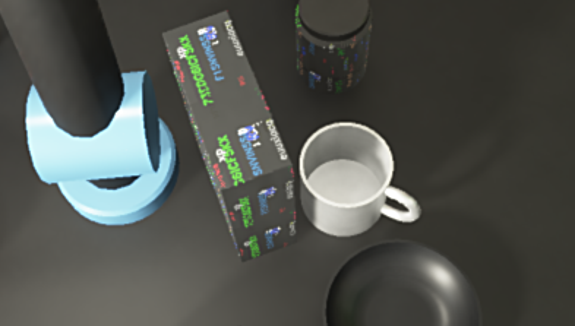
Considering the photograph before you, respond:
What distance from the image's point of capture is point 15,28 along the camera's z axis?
1.958ft

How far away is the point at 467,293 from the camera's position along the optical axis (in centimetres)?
76.1

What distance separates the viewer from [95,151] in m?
0.71

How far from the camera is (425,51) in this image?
89.5 centimetres

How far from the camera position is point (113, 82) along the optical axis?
67.9 centimetres

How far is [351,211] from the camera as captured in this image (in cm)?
74.3

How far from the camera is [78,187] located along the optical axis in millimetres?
803
